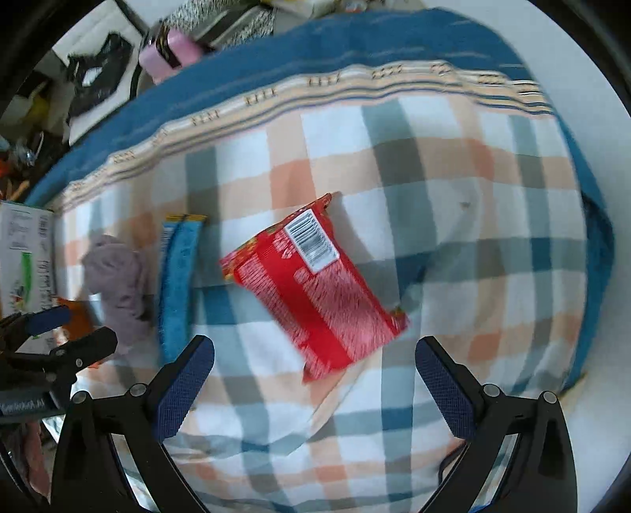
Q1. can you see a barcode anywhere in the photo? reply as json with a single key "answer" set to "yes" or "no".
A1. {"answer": "yes"}

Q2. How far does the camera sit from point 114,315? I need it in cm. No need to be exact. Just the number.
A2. 14

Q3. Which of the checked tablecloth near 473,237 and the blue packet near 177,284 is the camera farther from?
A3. blue packet

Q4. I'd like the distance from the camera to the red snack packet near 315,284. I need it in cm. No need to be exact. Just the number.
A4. 13

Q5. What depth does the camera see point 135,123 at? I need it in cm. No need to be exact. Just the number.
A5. 17

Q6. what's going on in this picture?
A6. a robot gripper is reaching over a checked cloth with a couple of packets and a crumpled piece of fabric on it, with some clutter off to the left.

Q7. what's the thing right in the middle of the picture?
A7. a red packet with a barcode

